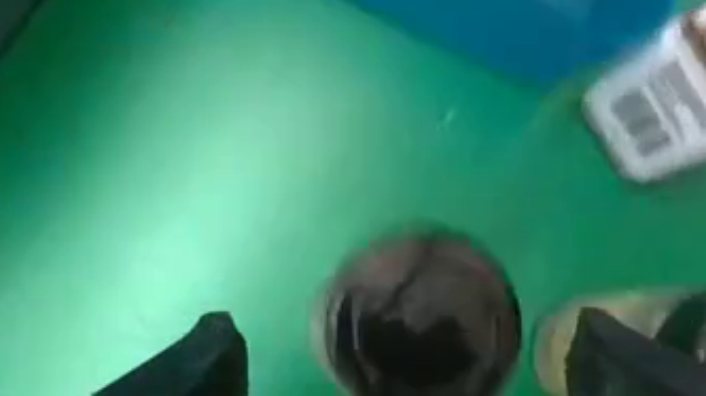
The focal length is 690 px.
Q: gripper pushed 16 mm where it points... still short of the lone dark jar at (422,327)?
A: yes
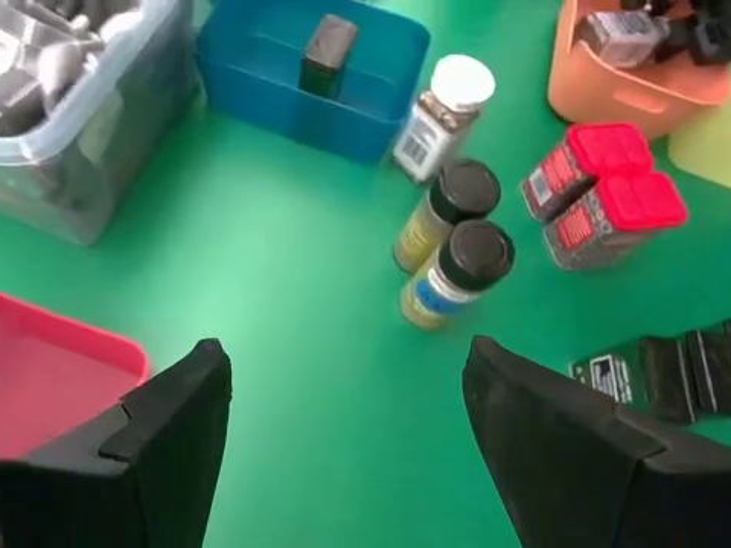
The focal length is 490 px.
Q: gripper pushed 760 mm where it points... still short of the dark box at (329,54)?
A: no
